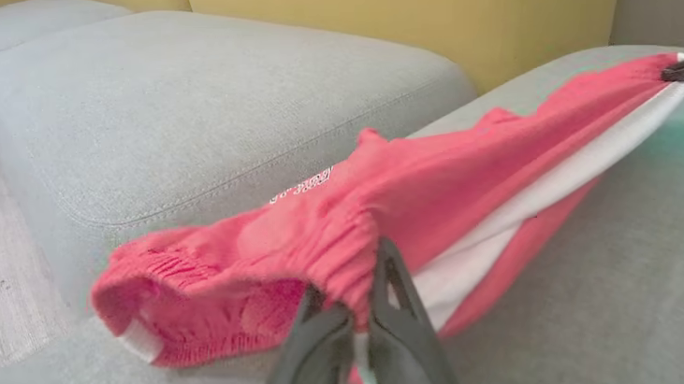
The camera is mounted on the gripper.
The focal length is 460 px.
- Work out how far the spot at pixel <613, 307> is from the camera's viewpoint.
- The camera is 18.9 cm from the spot at pixel <613, 307>.
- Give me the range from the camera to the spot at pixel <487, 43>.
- It's 68.1 cm away.
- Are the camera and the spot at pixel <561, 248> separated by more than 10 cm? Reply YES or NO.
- YES
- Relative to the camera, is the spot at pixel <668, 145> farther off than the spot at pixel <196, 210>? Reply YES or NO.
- NO
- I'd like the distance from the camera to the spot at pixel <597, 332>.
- 18.0 cm or so.
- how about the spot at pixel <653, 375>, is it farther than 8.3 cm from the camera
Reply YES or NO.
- YES
